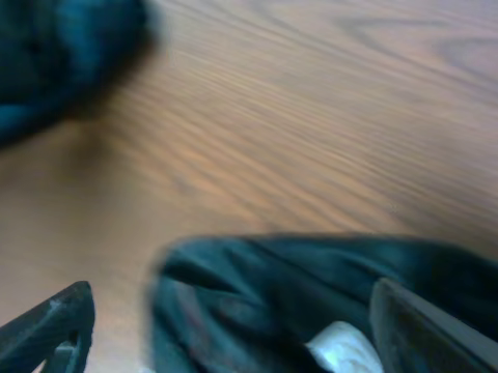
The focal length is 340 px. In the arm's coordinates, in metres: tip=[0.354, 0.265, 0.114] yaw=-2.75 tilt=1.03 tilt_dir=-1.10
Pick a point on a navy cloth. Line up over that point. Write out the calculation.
Navy cloth: at (2, 57)
Going straight down, the gripper lands at: (257, 360)
Offset right in the picture ≈ -0.186 m
Offset up in the picture ≈ 0.205 m
Picture right, in the arm's axes = (cos(yaw), sin(yaw)) = (cos(-2.75), sin(-2.75)) = (-0.924, -0.382)
Picture up, in the arm's axes = (-sin(yaw), cos(yaw)) = (0.382, -0.924)
Move = offset right × picture right + offset up × picture up = -0.186 × (-0.924, -0.382) + 0.205 × (0.382, -0.924) = (0.250, -0.118) m
New position = tip + move = (0.354, 0.265) + (0.250, -0.118) = (0.604, 0.147) m
Length of the move = √(0.250² + (-0.118)²) = 0.276 m
Lined up before the move (within 0.02 m)? 0.276 ≥ 0.02, so no
